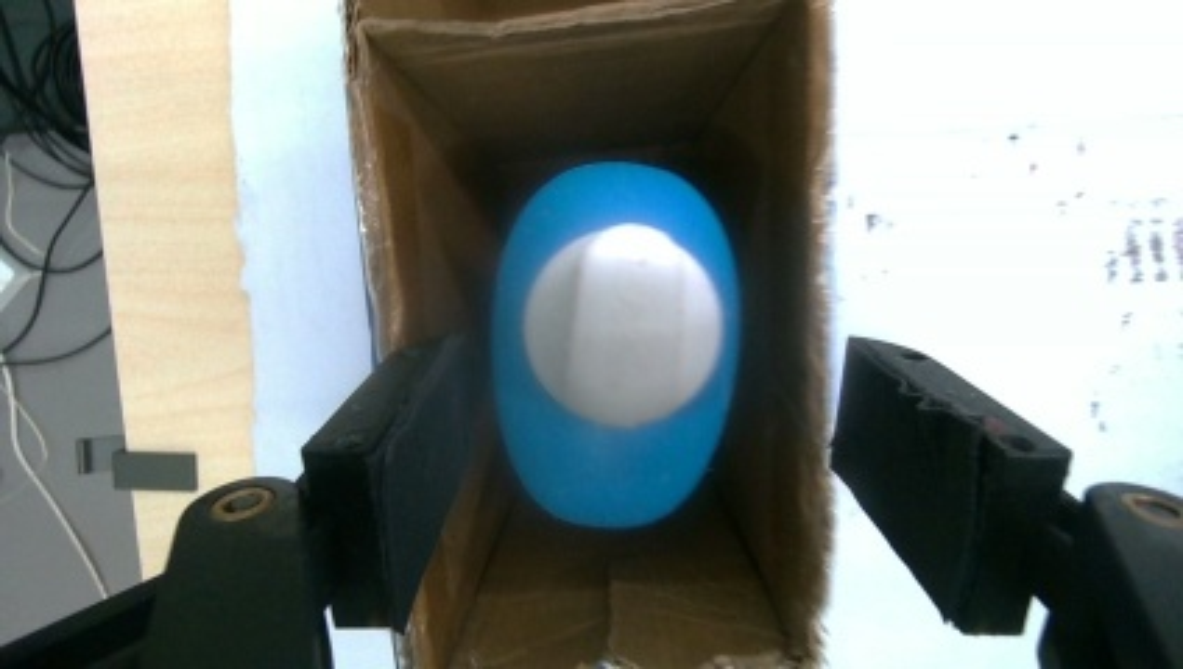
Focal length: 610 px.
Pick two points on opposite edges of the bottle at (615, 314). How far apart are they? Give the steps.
Real span ≈ 7.9 cm
Opposite edges: (615, 163), (615, 528)
Span in the image = 528 − 163 = 365 px
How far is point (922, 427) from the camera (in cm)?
8.0
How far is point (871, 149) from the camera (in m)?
0.285
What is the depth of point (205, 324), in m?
0.317
